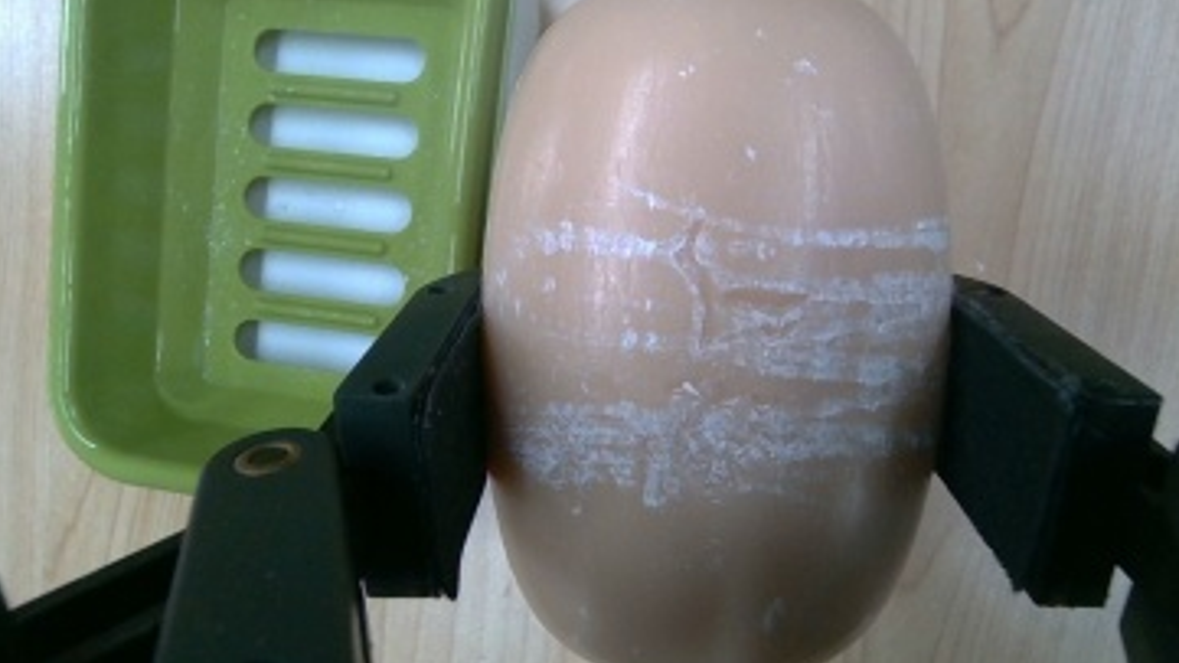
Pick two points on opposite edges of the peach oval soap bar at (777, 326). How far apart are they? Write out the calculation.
True size ≈ 5.5 cm
Endpoints: (484, 326), (945, 326)
Size in the image = 945 − 484 = 461 px
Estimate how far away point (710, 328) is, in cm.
7.5
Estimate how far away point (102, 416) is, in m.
0.15
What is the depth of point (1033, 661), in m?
0.16
